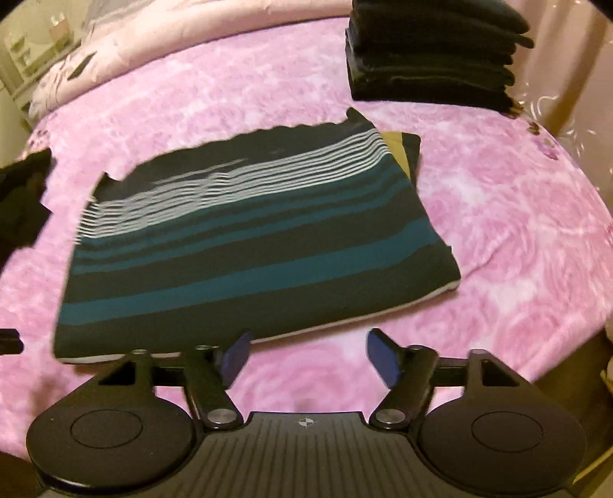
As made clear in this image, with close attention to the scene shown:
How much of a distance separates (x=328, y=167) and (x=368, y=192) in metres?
0.063

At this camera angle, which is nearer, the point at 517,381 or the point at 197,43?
the point at 517,381

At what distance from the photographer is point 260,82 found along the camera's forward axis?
0.514 meters

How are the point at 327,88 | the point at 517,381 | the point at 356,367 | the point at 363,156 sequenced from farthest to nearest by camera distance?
the point at 327,88 → the point at 363,156 → the point at 356,367 → the point at 517,381

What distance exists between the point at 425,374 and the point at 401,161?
324 millimetres

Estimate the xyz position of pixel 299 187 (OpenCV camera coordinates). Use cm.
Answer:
(-0.4, -8.5, 33.0)

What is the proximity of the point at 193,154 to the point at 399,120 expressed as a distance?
12.63 inches

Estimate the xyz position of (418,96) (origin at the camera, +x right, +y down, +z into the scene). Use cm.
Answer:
(20.7, -29.4, 42.4)

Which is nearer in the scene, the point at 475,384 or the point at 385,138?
the point at 475,384

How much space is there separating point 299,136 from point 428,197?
198 mm

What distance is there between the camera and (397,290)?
26.5cm

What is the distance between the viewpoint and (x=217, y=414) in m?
0.056

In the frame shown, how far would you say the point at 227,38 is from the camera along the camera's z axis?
693 mm

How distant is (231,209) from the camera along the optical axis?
32.5cm

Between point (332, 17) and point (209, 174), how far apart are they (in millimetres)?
812

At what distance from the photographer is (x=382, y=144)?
34.9 cm

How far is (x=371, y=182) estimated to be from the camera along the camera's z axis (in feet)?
1.058

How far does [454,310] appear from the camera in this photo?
0.256m

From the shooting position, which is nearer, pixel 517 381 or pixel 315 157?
pixel 517 381

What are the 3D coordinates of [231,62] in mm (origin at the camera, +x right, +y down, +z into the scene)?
(-183, -507, 591)

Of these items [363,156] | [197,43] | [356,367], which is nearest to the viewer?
[356,367]

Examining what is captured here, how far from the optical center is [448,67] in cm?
38.8

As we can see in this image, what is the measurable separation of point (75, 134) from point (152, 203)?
1.839 ft
